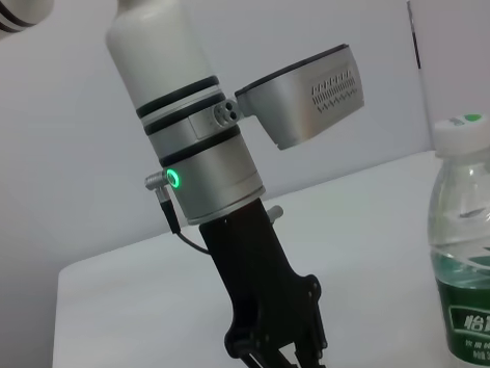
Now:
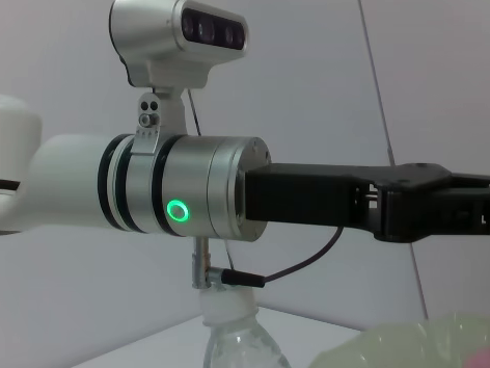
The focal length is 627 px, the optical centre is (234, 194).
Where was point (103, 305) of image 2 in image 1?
[299, 145]
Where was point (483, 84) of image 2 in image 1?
out of view
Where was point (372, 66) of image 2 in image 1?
out of view
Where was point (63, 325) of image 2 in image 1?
[263, 162]
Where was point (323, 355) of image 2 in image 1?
out of view
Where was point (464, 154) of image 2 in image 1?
out of view
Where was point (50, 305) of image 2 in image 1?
[252, 142]
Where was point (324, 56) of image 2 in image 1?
out of view
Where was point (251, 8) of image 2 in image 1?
out of view
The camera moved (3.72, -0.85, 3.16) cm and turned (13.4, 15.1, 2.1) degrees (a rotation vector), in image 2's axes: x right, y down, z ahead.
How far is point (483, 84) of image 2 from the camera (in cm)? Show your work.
In image 1: out of view, so can't triangulate
Depth by eye ≈ 52.5 cm
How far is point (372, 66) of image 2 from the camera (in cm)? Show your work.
In image 1: out of view, so can't triangulate
Depth by eye ≈ 62.7 cm
